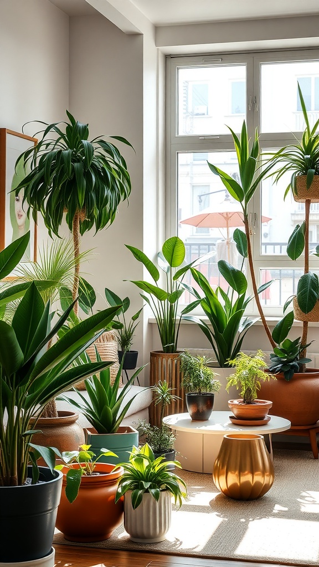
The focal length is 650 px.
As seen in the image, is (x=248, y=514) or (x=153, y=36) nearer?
(x=248, y=514)

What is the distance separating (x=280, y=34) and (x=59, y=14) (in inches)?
68.0

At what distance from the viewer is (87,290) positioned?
13.6ft

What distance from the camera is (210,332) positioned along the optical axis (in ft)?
15.9

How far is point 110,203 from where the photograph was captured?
13.8 ft

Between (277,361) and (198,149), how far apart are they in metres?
1.94

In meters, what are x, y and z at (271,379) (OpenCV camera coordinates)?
(0.77, 0.66, 4.49)

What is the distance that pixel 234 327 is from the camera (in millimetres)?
4668

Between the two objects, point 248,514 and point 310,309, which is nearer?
point 248,514

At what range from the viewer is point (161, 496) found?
2.76m

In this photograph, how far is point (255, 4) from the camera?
4.75 m

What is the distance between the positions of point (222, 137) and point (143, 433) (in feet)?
8.68

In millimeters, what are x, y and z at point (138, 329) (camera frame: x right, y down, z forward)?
(-162, 362, 5090)

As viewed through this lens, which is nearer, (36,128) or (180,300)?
(36,128)

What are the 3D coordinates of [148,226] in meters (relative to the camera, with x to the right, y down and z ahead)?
(-0.09, -0.45, 5.16)

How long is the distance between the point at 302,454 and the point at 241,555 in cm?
201

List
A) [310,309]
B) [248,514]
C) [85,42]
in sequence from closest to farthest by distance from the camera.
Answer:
[248,514]
[310,309]
[85,42]

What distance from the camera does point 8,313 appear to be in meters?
3.08

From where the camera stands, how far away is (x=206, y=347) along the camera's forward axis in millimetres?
5211

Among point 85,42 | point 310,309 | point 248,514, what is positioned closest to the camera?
point 248,514

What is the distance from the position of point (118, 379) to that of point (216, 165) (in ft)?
8.62

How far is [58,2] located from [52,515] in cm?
410

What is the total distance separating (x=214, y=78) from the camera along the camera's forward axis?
541 centimetres
